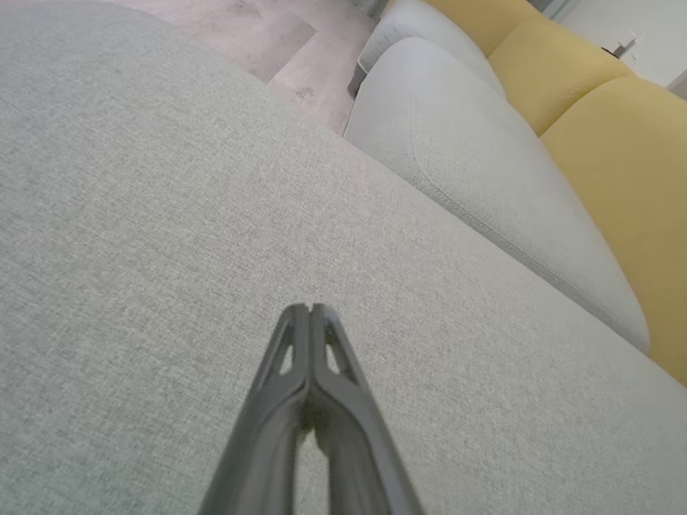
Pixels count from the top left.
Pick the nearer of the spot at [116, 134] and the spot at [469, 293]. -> the spot at [116, 134]
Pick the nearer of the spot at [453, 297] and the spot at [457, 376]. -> the spot at [457, 376]
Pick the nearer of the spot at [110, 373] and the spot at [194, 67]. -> the spot at [110, 373]
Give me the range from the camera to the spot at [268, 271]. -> approximately 22.5 cm
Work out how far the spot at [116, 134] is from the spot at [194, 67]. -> approximately 14.4 cm
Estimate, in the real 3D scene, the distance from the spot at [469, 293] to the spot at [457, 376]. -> approximately 9.1 cm
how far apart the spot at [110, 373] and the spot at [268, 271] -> approximately 9.5 cm
